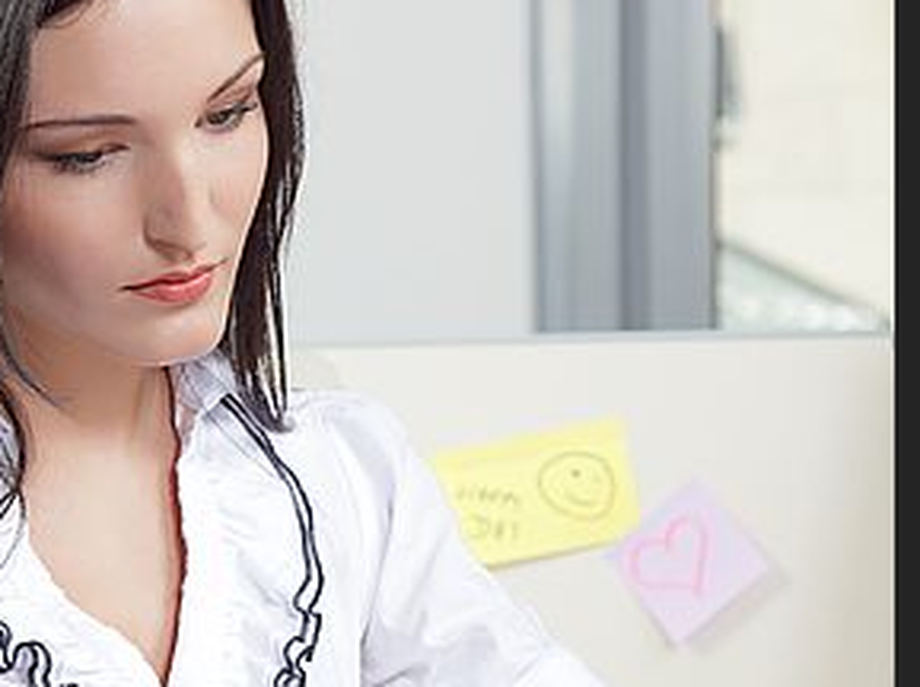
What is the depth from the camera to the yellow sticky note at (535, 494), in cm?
202.5
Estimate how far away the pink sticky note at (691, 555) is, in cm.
200.8
